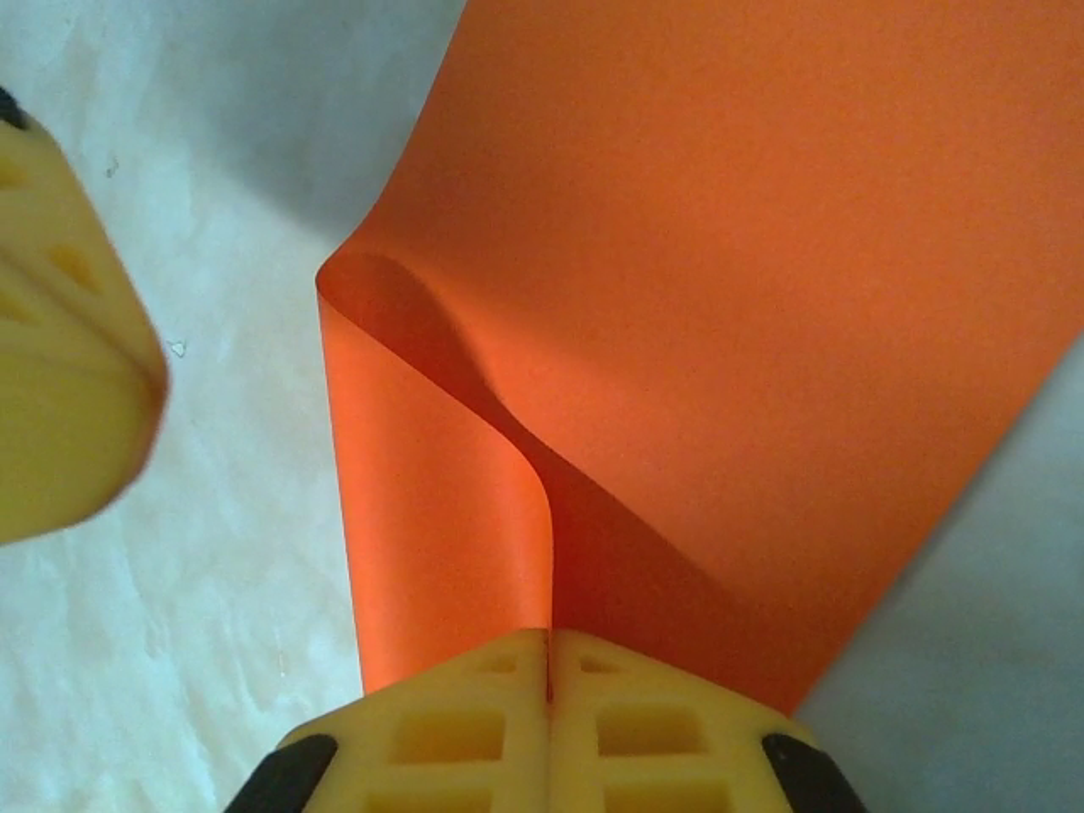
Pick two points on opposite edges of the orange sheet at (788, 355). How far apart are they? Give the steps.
True size: about 10.6 cm
Opposite edges: (326, 355), (1059, 355)
Size in pixels = 1059 - 326 = 733 px
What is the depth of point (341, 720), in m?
0.07
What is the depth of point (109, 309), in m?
0.06
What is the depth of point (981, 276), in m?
0.07
